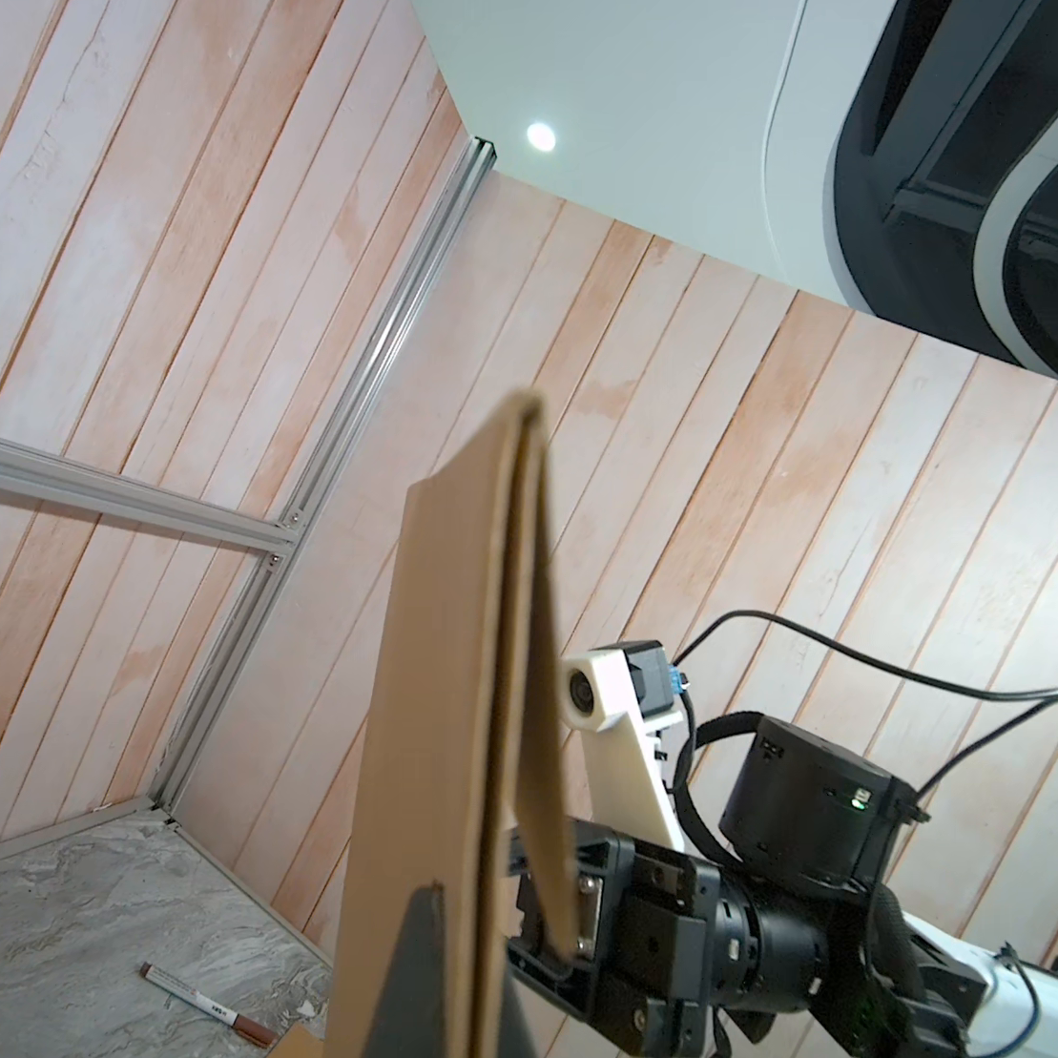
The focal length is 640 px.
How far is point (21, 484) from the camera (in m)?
0.51
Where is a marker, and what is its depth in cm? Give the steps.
Pixel: (256, 1034)
Edge pixels: (141, 964), (272, 1043)
Size in the image = √((272 - 141)² + (1043 - 964)²) = 153 px
Actual size ≈ 14.0 cm
Depth = focal length × actual size / size in the image = 640 × 14.0 / 153 = 58.6 cm
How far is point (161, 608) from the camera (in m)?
0.75
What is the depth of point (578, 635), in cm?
79.2
